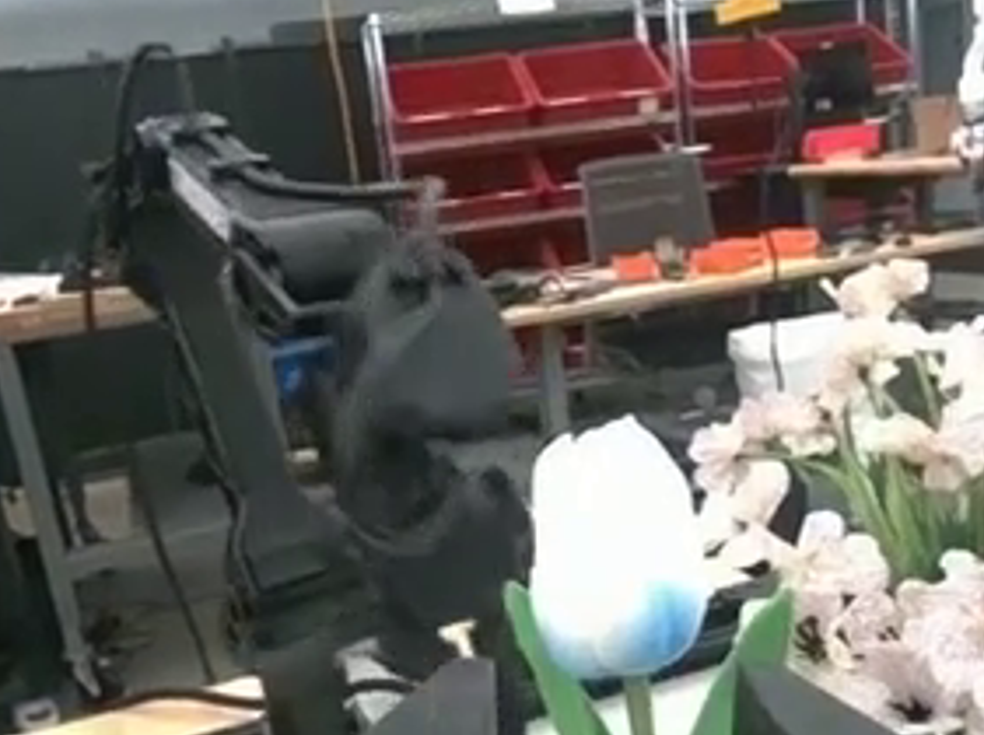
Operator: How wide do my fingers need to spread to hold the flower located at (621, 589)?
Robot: roughly 2.9 cm
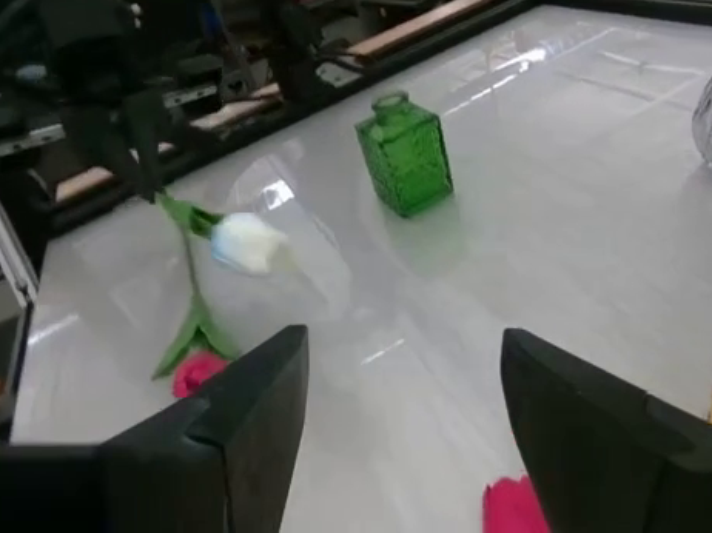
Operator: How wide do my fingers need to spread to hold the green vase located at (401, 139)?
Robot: roughly 6.5 cm
